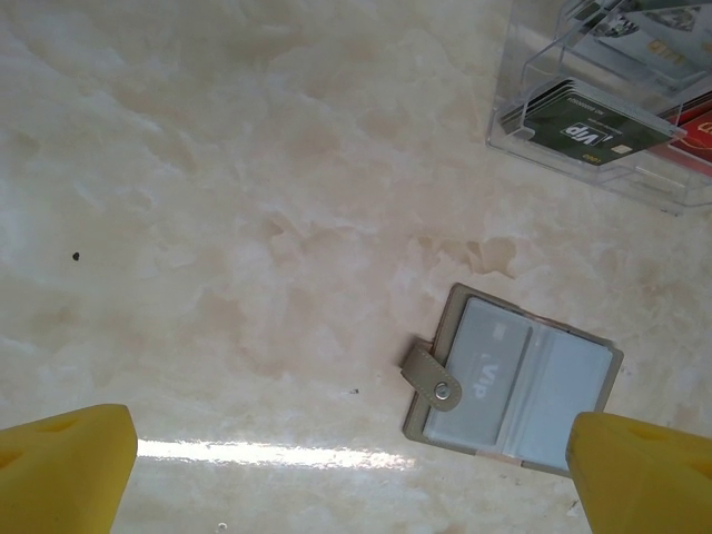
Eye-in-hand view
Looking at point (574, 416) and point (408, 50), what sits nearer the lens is point (408, 50).
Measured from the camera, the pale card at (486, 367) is 289mm away.
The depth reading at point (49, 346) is 211mm.
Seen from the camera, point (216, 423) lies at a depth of 240mm.
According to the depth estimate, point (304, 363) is 255mm from the camera.
